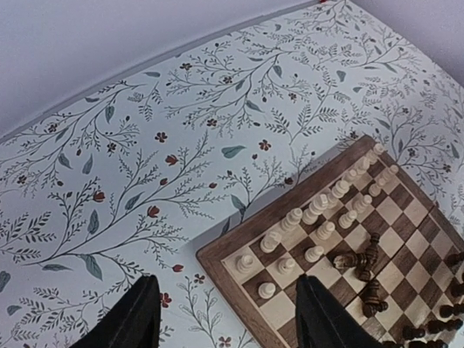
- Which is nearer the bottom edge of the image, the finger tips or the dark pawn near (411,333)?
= the dark pawn near (411,333)
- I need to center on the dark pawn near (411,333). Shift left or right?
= right
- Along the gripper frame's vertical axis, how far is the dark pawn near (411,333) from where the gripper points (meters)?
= down by 0.202
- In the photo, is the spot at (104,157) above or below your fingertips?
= above
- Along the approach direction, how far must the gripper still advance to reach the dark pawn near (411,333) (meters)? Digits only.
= 0.058
